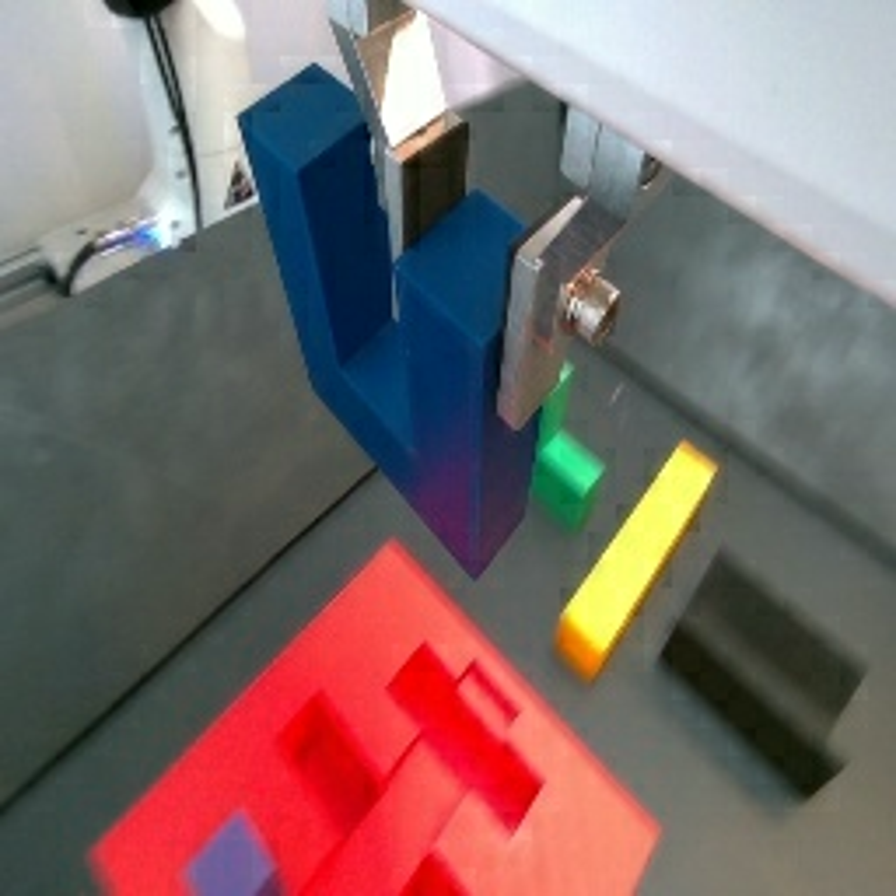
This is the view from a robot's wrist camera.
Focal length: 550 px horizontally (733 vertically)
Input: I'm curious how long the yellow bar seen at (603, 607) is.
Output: 209 millimeters
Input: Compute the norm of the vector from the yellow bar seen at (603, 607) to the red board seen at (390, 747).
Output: 185 millimeters
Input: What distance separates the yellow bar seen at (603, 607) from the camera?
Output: 425 millimeters
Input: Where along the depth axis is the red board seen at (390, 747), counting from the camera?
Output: 341 millimeters
